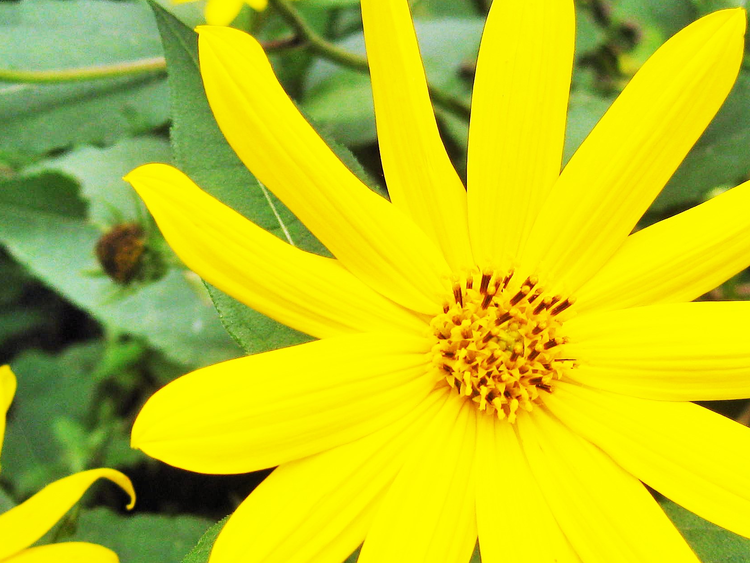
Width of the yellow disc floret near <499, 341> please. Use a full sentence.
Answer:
Side to side, the width of the yellow disc floret near <499, 341> is about 1.4cm.
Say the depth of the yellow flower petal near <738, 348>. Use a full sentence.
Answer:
The image puts the yellow flower petal near <738, 348> at a depth of 12.5cm.
